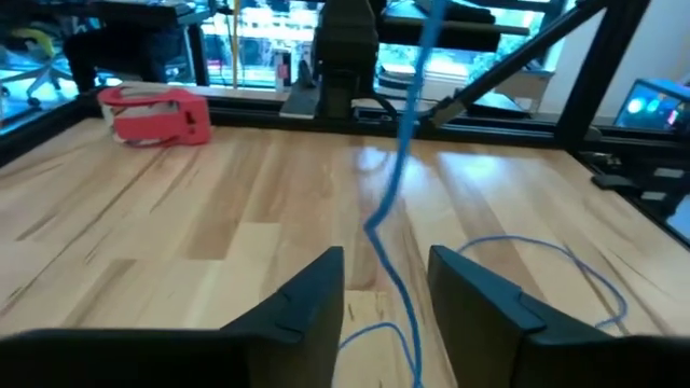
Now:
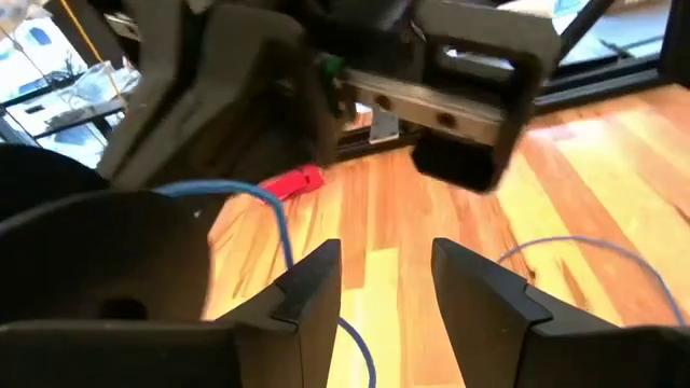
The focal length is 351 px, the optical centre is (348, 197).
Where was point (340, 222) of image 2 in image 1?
[217, 184]
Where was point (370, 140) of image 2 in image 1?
[280, 113]
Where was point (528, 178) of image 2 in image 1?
[436, 191]
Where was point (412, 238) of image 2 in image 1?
[301, 218]
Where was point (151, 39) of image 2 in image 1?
out of view
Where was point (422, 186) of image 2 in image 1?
[325, 172]
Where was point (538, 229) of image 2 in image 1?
[438, 235]
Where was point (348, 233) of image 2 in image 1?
[224, 197]
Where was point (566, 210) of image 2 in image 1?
[469, 226]
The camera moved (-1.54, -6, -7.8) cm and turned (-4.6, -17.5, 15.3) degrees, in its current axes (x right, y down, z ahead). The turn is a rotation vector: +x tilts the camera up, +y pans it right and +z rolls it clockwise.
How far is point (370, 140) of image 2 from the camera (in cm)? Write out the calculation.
In image 1: (280, 113)
Lens distortion: small
Without the rotation = (280, 113) rotated by (4.6, 17.5, -15.3) degrees = (363, 92)
Disparity in y = 92 − 140 = -48 px
Pixels from centre = 92 − 197 = -105 px
Depth = (focal length × move down − pixels from centre × move ahead) / disparity = (351 × (-6) − (-105) × (-7.8)) / (-48) = (-2106 − 819) / (-48) = -2925 / (-48) = 60.9 cm
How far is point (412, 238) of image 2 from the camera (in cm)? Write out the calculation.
In image 1: (301, 218)
Lens distortion: small
Without the rotation = (301, 218) rotated by (4.6, 17.5, -15.3) degrees = (411, 187)
Disparity in y = 187 − 238 = -51 px
Pixels from centre = 187 − 197 = -10 px
Depth = (focal length × move down − pixels from centre × move ahead) / disparity = (351 × (-6) − (-10) × (-7.8)) / (-51) = (-2106 − 78) / (-51) = -2184 / (-51) = 42.8 cm
